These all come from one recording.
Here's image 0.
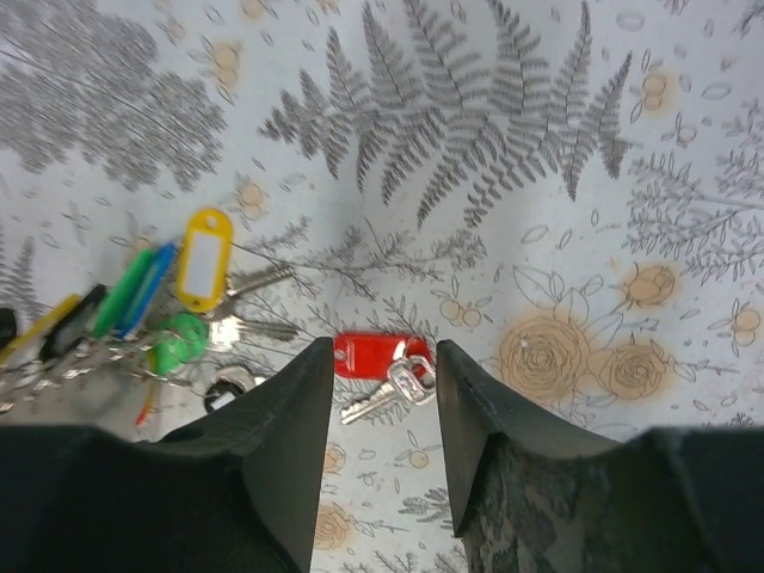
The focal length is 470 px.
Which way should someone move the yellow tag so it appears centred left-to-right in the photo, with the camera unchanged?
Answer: right
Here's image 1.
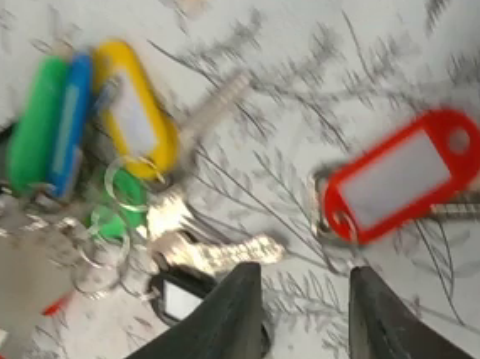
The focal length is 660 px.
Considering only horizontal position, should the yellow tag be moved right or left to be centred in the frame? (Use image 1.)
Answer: right
